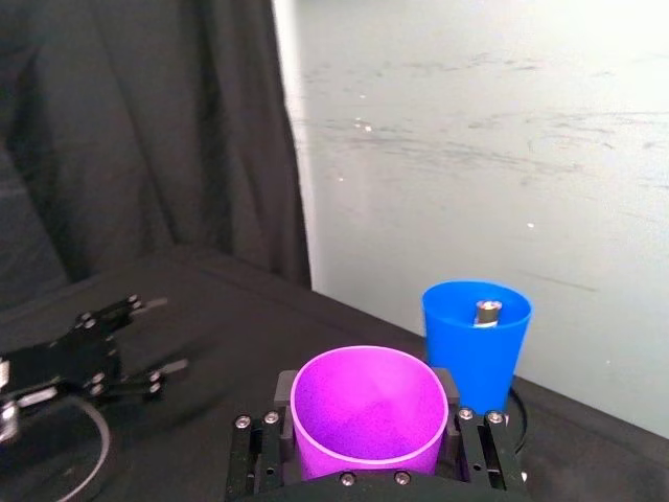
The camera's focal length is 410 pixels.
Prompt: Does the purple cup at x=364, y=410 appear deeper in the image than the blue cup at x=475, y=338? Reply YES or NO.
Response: NO.

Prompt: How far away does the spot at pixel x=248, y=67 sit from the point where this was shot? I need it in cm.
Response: 81.1 cm.

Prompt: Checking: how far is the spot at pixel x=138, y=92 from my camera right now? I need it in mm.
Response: 713 mm.

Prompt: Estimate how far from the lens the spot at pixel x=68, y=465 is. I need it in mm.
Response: 384 mm.

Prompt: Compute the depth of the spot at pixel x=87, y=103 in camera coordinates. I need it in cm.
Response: 67.2 cm.

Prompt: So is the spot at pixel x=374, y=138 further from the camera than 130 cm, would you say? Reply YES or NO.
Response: NO.

